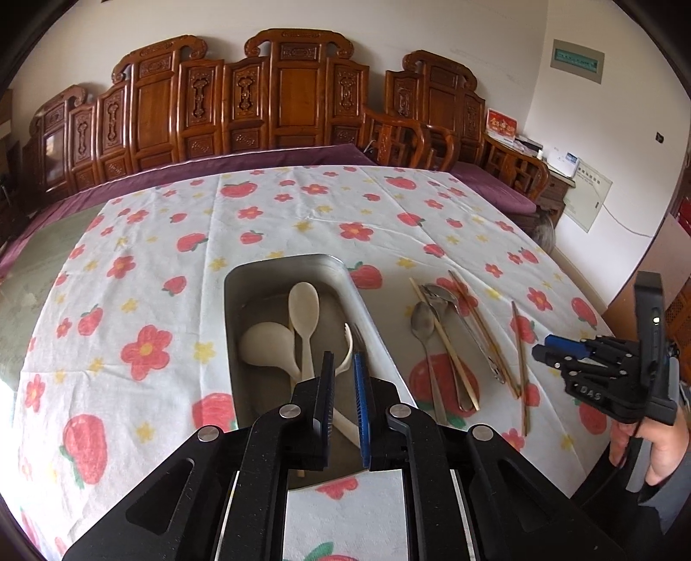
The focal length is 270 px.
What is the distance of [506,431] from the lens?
0.207m

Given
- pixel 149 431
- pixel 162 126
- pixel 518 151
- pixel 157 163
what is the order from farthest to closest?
1. pixel 518 151
2. pixel 157 163
3. pixel 162 126
4. pixel 149 431

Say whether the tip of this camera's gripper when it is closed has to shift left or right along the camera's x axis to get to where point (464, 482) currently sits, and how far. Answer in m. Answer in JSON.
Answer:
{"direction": "right", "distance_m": 0.034}

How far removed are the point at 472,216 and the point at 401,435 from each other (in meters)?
0.578

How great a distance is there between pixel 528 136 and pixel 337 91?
1.515m

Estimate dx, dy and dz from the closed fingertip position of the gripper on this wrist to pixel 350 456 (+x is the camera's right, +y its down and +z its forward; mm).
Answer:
(5, 98, 57)

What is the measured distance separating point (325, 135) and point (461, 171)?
0.685 m

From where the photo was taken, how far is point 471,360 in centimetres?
26.7

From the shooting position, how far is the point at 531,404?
228mm

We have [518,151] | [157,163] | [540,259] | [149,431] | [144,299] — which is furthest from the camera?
[518,151]

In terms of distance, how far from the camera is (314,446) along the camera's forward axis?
0.225ft

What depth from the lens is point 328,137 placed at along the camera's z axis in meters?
1.129

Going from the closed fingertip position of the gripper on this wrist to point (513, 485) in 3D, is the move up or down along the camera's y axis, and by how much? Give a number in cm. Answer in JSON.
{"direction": "down", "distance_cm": 1.9}

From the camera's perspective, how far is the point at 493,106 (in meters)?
1.240

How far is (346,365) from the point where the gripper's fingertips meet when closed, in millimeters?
123

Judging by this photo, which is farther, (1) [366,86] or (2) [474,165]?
(2) [474,165]

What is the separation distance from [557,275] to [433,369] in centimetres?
41.2

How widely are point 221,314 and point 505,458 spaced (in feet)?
0.936

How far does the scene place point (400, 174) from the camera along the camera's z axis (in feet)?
2.138

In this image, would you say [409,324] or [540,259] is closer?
[409,324]

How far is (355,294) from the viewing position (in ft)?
0.806

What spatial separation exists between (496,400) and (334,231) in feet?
1.077

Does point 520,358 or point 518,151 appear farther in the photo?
point 518,151

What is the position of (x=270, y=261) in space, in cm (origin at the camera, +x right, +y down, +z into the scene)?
(-7.6, -3.3, 26.2)

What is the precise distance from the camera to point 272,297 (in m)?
0.294

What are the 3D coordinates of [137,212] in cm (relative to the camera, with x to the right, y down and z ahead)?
(-43.6, -17.0, 41.2)

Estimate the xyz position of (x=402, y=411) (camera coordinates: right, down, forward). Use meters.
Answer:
(0.018, 0.038, 0.077)
